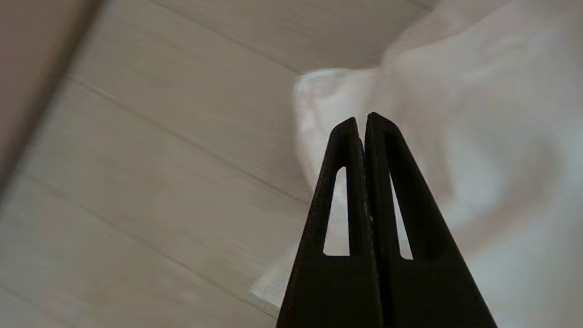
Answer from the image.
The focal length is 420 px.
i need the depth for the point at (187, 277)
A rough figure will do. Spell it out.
seventy-eight centimetres
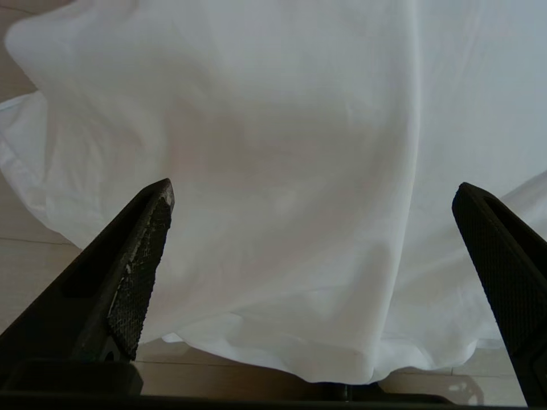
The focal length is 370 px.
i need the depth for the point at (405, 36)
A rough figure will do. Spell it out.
thirteen centimetres
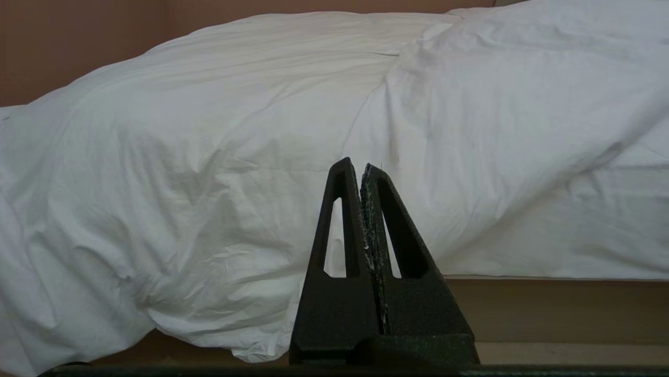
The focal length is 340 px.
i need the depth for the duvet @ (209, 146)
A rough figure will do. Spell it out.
fifty-two centimetres
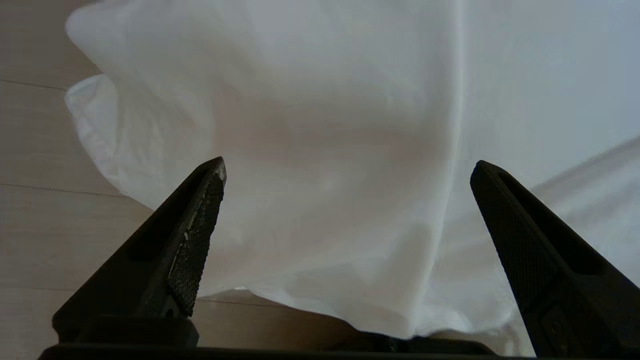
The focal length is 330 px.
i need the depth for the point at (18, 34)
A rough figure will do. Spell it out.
fifty-nine centimetres
